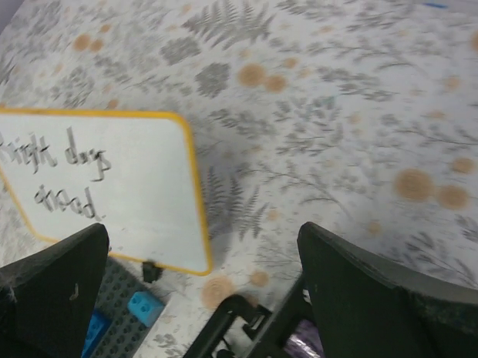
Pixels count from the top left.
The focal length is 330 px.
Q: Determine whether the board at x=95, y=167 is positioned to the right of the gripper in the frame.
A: nope
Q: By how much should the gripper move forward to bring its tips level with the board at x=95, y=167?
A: 0.174 m
